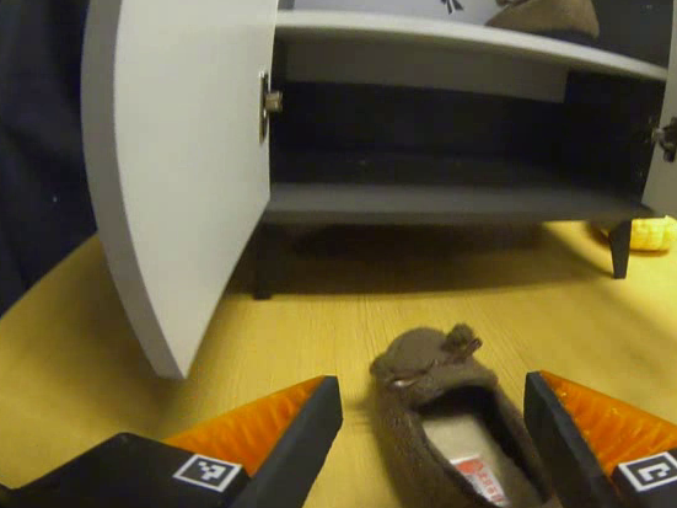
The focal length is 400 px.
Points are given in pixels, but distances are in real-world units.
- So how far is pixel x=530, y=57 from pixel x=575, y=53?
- A string stretched from pixel x=530, y=57 to pixel x=575, y=53 would measure 100mm.
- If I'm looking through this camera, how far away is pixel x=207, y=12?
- Along the camera's viewing axis, pixel x=207, y=12 is 152mm out.
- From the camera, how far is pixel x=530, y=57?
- The camera sees pixel x=530, y=57 at a depth of 388mm.
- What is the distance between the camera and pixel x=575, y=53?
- The camera is separated from pixel x=575, y=53 by 299mm.
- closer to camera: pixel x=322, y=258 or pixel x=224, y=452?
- Comparing pixel x=322, y=258 and pixel x=224, y=452, the smaller distance from the camera belongs to pixel x=224, y=452.
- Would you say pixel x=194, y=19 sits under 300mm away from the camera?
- yep
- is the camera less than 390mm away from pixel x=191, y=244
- yep
